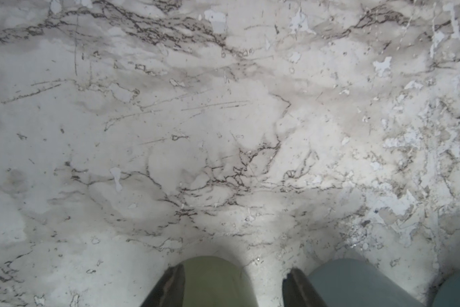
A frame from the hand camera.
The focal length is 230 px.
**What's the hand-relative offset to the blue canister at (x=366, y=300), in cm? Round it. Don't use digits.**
Right by seven centimetres, down by four centimetres and forward by one centimetre

